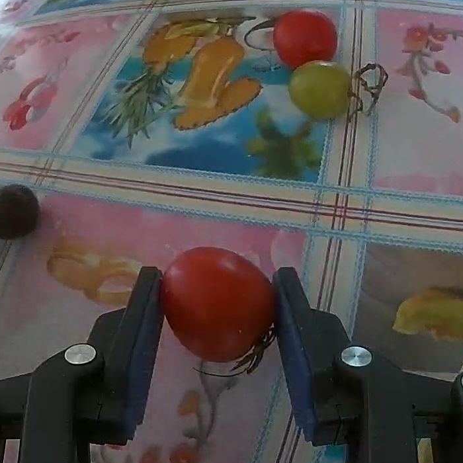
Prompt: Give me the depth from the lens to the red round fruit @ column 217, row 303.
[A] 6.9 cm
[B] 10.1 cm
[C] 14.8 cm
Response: B

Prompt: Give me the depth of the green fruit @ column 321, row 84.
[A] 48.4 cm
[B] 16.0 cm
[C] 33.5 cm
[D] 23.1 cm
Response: B

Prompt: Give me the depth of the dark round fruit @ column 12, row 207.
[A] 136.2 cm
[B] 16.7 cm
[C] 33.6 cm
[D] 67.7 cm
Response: B

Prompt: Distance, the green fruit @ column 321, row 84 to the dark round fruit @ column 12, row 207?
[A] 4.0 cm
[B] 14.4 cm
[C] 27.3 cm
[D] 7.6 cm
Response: B

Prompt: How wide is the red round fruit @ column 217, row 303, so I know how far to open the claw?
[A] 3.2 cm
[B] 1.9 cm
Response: A

